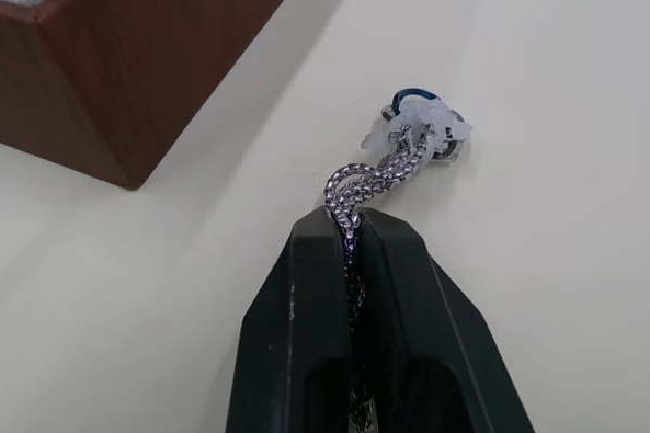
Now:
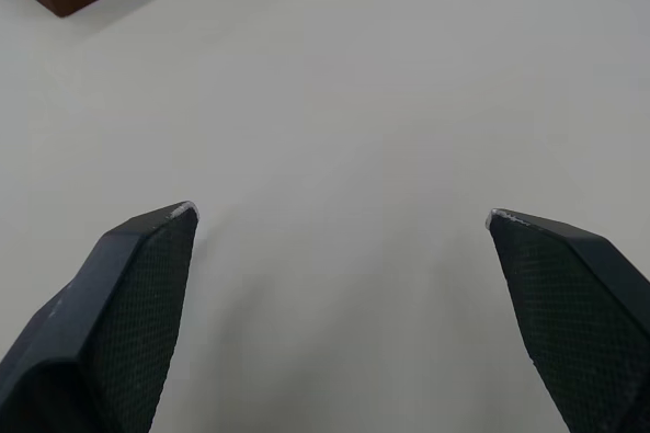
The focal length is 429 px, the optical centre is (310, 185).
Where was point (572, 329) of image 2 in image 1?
on the gripper
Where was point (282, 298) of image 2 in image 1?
out of view
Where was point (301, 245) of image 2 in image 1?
out of view
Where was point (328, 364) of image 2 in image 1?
out of view
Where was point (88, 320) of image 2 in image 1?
on the gripper
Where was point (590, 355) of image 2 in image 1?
on the gripper
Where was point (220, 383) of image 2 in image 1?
out of view
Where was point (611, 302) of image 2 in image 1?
on the gripper
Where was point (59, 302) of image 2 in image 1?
on the gripper
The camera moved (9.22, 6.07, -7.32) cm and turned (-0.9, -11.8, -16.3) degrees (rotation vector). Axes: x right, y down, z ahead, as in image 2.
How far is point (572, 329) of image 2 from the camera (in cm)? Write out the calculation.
Match in image 1: it moves with the camera, so can't triangulate
Depth ≈ 7.0 cm
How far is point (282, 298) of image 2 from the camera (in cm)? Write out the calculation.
Match in image 1: out of view, so can't triangulate
Depth ≈ 11.5 cm
